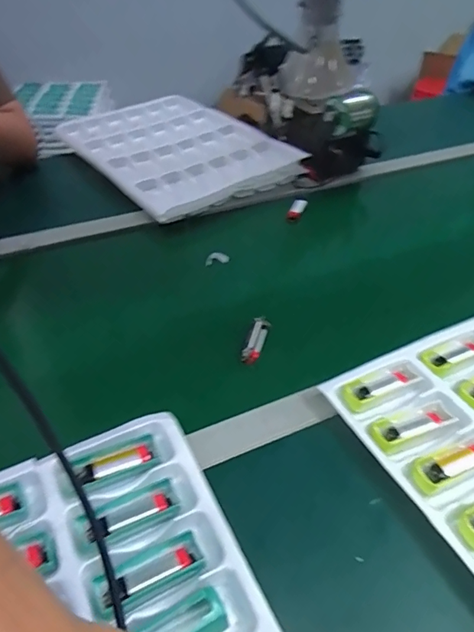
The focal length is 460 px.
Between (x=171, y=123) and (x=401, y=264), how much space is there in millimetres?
607

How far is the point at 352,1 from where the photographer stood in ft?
6.109

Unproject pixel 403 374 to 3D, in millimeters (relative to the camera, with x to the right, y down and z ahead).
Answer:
(175, 62, 489)

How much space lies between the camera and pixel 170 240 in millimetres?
788

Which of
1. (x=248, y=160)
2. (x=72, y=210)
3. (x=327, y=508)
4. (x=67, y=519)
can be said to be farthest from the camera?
(x=72, y=210)

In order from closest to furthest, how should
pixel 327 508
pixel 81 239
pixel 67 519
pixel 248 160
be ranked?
1. pixel 67 519
2. pixel 327 508
3. pixel 81 239
4. pixel 248 160

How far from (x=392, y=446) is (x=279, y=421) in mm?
111

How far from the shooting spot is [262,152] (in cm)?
88.1

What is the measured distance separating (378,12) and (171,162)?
1.621 m

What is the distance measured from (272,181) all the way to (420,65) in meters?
1.897

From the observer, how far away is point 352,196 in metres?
0.920

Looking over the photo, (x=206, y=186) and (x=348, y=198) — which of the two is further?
(x=348, y=198)

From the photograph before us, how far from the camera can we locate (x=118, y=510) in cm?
37.9

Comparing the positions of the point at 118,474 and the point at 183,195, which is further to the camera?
the point at 183,195

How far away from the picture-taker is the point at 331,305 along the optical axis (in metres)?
1.031

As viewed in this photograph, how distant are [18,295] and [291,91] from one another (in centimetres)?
65.5

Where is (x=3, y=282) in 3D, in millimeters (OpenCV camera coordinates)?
(-354, -52, 705)

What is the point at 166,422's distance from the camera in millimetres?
440

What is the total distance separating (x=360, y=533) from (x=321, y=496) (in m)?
0.043

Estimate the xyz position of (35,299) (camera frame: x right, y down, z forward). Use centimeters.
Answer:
(-32.6, -2.7, 75.0)

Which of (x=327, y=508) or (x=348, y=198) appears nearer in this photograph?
(x=327, y=508)

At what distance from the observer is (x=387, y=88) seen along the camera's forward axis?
7.437 feet

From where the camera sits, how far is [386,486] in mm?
408
